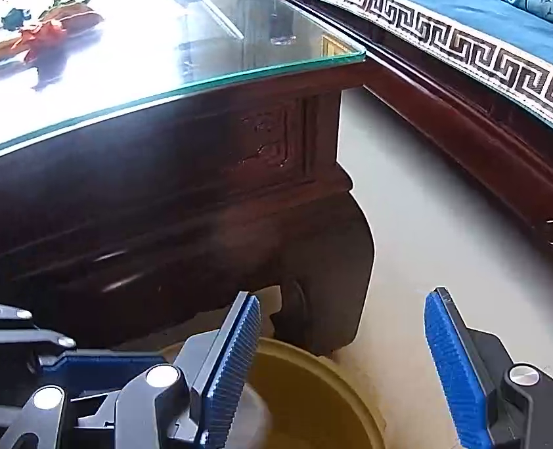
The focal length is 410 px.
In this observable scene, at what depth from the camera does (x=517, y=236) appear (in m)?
0.81

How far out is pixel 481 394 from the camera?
2.66 inches

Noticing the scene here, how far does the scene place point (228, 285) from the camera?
42.4cm

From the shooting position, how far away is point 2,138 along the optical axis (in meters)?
0.25

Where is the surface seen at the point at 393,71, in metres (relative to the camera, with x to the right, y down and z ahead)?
(0.263, -0.353, 0.855)

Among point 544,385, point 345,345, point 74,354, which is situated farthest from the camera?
point 345,345

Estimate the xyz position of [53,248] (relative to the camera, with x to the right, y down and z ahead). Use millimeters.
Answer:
(-208, 25, 332)

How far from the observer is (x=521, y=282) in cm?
72.5

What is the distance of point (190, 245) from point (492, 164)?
1.873ft

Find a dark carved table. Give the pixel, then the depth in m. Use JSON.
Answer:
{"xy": [131, 177], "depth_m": 0.324}

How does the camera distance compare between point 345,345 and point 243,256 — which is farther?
point 345,345

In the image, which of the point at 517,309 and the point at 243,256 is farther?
the point at 517,309

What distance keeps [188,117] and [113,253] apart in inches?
6.10

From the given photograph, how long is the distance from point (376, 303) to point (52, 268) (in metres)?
0.57

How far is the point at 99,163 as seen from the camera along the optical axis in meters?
0.30

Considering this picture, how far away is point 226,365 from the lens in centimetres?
9.1

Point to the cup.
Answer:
(249,420)

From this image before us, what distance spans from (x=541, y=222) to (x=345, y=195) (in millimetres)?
415

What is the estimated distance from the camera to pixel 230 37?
347 millimetres
